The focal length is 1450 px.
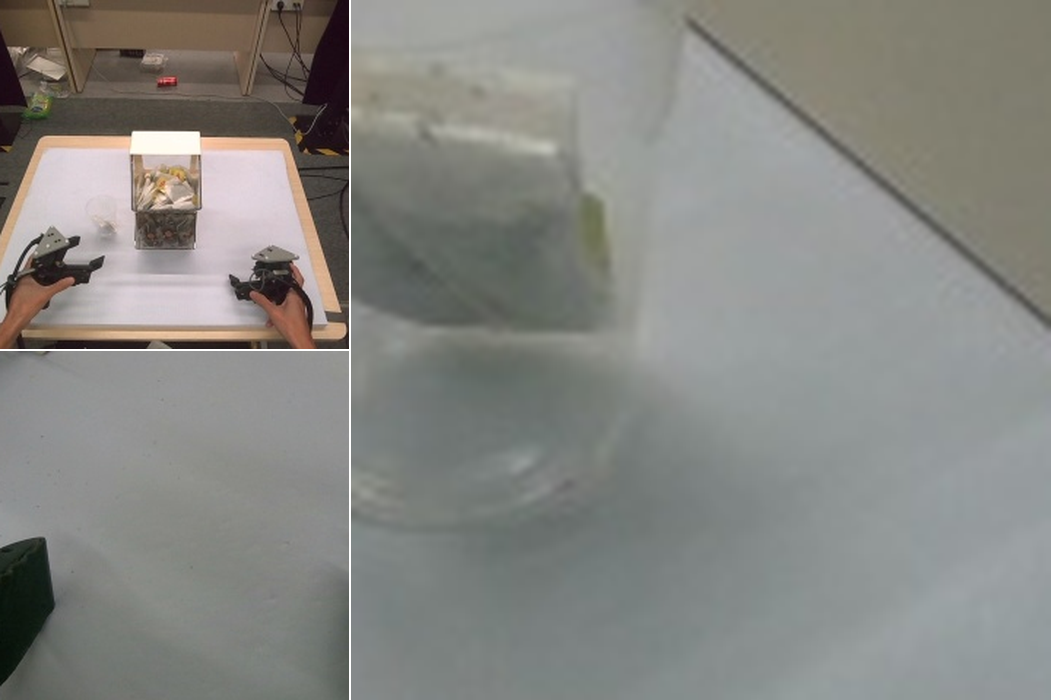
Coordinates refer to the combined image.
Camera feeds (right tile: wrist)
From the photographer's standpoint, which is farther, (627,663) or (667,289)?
(667,289)

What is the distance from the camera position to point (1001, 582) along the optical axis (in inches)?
7.16

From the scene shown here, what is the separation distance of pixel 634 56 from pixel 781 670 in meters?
0.075

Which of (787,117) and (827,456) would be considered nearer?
(827,456)

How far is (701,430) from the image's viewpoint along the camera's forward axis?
196 millimetres

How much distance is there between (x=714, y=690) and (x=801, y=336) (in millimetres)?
60

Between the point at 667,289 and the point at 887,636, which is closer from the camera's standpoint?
the point at 887,636

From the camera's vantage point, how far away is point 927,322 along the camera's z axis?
213 millimetres

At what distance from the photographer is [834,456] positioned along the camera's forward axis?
19.5cm

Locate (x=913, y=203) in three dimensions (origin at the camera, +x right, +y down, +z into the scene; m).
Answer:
(0.034, -0.023, 0.228)

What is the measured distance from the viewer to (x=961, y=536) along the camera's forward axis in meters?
0.186

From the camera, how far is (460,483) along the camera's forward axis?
17.9 cm

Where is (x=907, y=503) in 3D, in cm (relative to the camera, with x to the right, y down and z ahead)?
(2.8, 2.0, 19.0)

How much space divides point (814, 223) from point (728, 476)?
53 mm

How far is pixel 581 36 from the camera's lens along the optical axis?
5.12 inches

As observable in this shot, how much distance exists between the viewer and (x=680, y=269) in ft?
0.714
